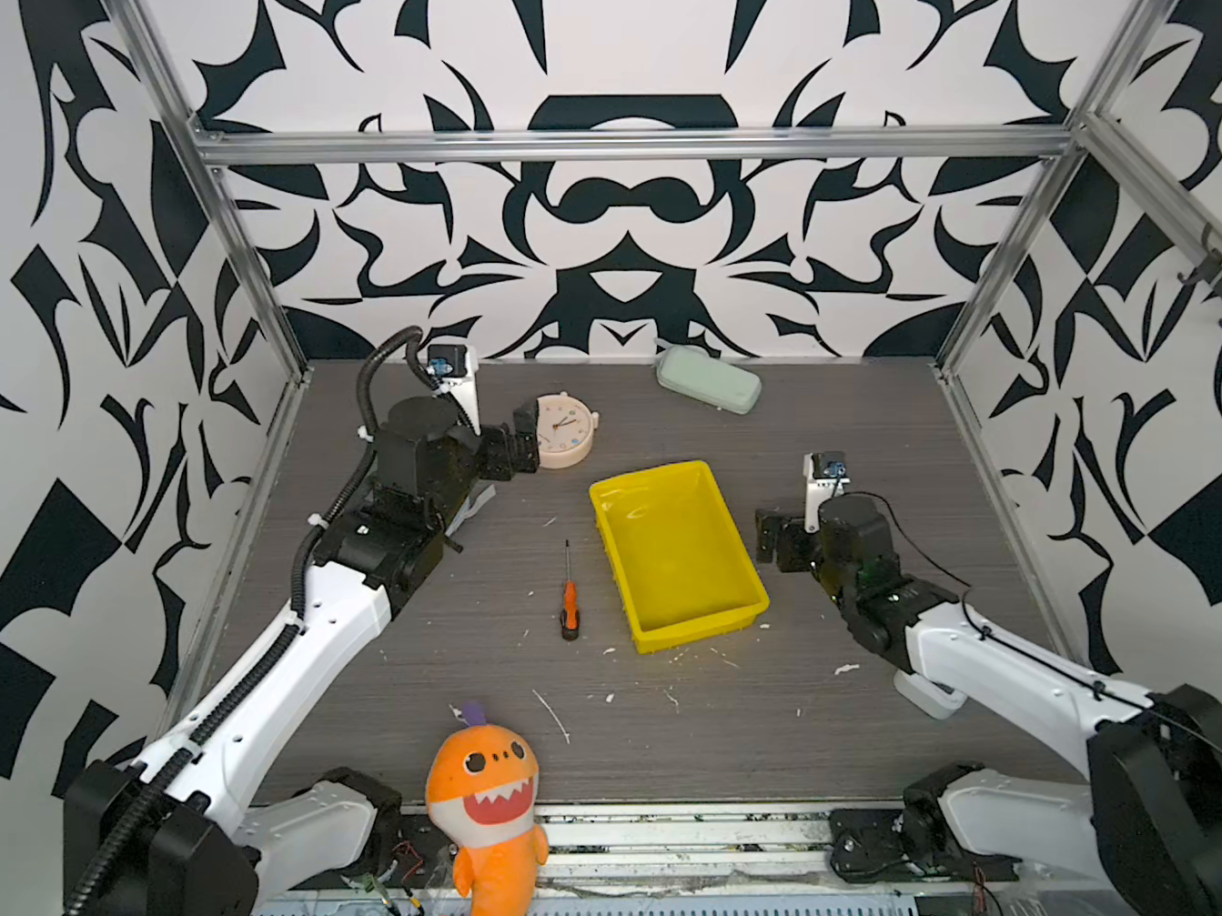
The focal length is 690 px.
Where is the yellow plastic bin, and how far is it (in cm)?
(684, 570), 98.7 cm
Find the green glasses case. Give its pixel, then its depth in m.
(689, 372), 1.193 m
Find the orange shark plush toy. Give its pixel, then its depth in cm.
(479, 787), 72.1 cm
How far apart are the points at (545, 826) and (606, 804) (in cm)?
7.3
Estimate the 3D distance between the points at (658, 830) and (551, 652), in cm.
24.3
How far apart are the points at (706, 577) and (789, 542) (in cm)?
19.6
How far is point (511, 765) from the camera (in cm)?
74.1
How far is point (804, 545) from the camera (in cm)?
79.0
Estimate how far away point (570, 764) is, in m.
0.814
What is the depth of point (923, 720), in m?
0.845
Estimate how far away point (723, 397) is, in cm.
114.4
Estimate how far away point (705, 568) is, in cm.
97.9
